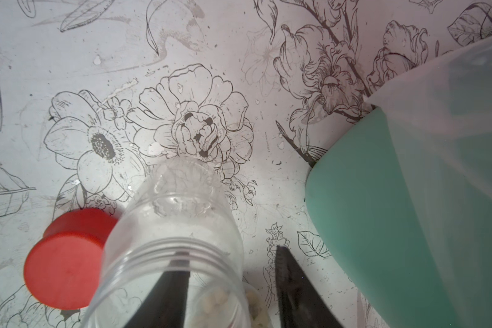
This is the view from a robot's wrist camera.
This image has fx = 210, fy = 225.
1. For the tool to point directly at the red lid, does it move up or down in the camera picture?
Down
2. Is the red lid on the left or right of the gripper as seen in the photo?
Left
